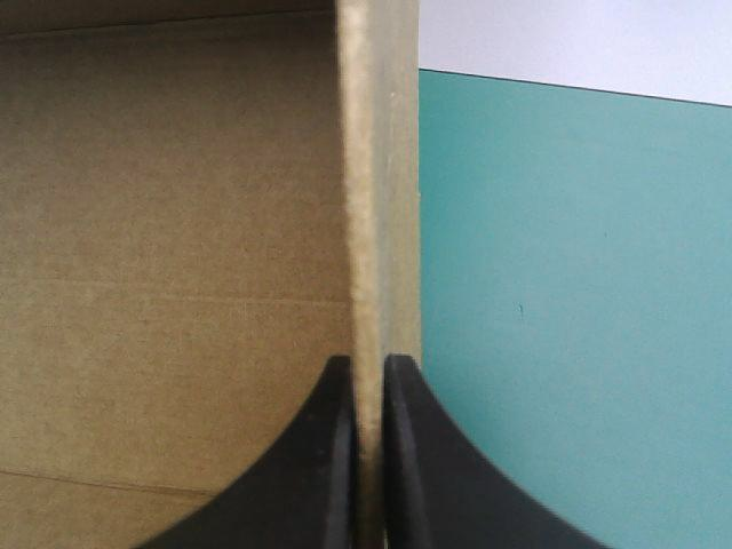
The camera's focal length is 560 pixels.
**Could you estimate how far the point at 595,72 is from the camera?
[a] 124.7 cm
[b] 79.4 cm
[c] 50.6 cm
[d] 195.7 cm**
c

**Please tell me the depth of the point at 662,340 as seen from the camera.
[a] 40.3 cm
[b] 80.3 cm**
a

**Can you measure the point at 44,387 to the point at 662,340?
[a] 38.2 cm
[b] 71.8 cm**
a

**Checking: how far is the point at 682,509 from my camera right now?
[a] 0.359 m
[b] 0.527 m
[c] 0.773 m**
a

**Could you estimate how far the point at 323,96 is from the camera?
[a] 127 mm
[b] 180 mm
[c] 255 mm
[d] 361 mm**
b

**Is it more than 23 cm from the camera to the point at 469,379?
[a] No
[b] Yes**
b

